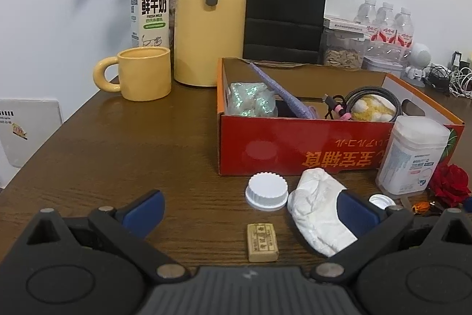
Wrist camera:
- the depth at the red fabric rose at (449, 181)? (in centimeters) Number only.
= 24.6
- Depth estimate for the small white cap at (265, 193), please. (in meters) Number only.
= 0.237
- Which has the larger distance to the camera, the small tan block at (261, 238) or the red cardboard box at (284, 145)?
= red cardboard box
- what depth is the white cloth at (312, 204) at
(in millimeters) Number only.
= 216
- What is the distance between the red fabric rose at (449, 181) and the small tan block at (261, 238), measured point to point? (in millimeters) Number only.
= 226
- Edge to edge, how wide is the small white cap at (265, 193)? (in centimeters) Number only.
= 3.8
